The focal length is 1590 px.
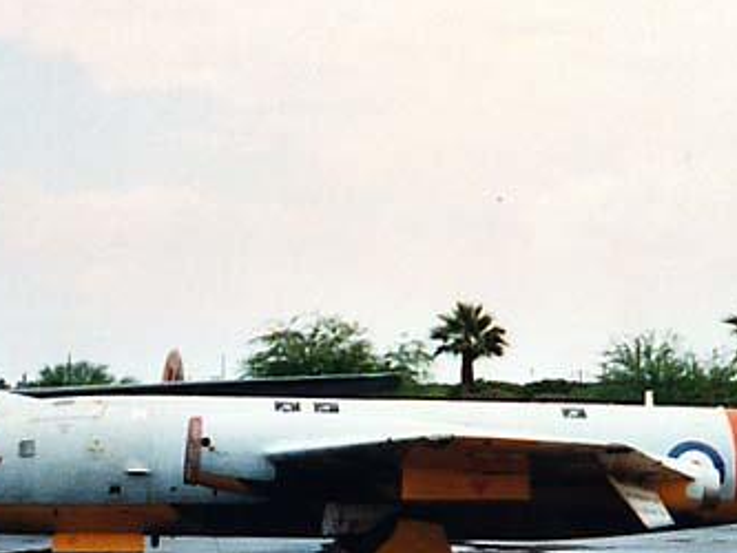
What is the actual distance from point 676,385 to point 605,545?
2755cm

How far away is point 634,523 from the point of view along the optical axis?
20.7 metres

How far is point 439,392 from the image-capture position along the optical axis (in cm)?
6511

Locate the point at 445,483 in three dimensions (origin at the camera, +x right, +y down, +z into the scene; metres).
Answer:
(0.95, 2.54, 19.48)

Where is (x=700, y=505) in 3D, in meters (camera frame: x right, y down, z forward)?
(4.31, 2.98, 20.38)

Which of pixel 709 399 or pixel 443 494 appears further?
pixel 709 399

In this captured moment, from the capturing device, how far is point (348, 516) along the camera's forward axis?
66.7 feet

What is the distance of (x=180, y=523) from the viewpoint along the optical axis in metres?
20.5

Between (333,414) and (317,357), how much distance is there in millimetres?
42351

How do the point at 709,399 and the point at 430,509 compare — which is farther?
the point at 709,399

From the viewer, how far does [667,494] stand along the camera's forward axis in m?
19.9

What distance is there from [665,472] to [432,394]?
4390cm

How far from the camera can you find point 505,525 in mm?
20533

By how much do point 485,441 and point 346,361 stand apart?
45383 millimetres

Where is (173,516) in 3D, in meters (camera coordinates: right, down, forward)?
(-2.45, 3.04, 20.36)

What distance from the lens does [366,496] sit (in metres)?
20.2

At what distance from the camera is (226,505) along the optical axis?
2034 centimetres

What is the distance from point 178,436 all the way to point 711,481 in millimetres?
6782

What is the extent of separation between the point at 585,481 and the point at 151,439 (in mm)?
5491

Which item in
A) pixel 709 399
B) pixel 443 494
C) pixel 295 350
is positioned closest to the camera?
pixel 443 494

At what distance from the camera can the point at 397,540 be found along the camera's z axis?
64.9 feet

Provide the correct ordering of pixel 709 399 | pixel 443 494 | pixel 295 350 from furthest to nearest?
pixel 295 350 → pixel 709 399 → pixel 443 494

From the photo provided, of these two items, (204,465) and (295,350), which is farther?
(295,350)
